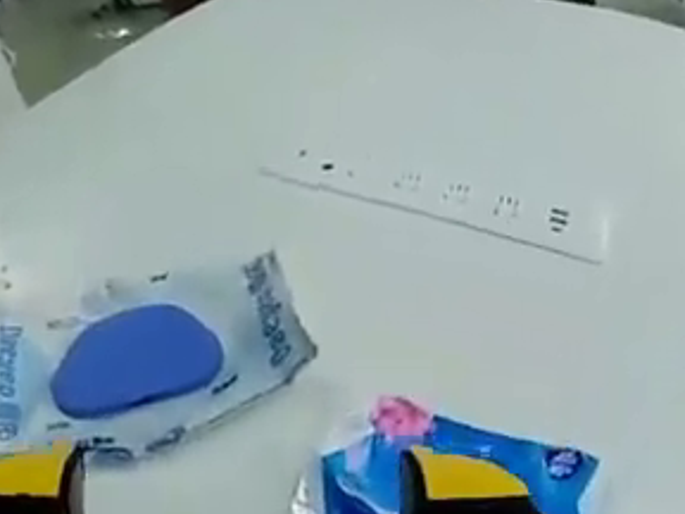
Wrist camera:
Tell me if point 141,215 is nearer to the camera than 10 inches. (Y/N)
N
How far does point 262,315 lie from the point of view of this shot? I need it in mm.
The camera is 295 millimetres from point 262,315.
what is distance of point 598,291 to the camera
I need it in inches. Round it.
Its depth is about 12 inches.
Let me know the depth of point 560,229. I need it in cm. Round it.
Somewhere near 35 centimetres.
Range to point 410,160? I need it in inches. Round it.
The camera is 17 inches from point 410,160.
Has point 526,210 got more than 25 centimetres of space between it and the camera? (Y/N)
Y
